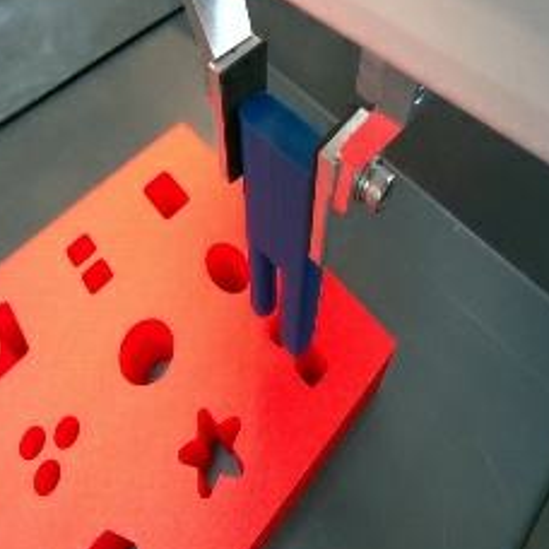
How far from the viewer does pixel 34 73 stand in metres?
0.42

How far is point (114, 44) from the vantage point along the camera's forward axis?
46.1cm

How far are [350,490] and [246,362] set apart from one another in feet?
0.31

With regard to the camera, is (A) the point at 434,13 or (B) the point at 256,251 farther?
(B) the point at 256,251

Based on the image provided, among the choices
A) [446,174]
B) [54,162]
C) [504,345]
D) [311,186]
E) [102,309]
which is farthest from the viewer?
[54,162]

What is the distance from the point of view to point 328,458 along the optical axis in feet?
0.84

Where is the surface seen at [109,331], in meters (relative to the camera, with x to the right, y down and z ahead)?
(-0.109, 0.028, 0.243)

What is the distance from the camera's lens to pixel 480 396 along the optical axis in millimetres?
274

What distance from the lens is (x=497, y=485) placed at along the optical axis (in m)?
0.25

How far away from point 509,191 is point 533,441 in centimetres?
14.0

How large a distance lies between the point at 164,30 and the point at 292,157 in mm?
444

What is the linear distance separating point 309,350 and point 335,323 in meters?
0.02

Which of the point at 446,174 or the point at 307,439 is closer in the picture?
the point at 307,439

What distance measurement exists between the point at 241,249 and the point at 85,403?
0.412 feet

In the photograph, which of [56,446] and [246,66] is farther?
[56,446]

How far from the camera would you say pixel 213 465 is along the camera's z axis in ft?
0.82

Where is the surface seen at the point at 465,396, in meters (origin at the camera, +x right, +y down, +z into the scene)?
(0.138, 0.066, 0.274)

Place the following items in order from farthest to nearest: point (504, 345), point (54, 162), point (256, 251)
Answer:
point (54, 162)
point (504, 345)
point (256, 251)

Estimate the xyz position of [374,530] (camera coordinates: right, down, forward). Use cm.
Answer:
(6.3, 12.2, 23.8)

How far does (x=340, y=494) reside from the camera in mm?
247

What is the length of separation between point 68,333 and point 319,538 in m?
0.19

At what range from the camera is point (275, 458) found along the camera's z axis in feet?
0.69

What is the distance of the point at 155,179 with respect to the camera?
302mm
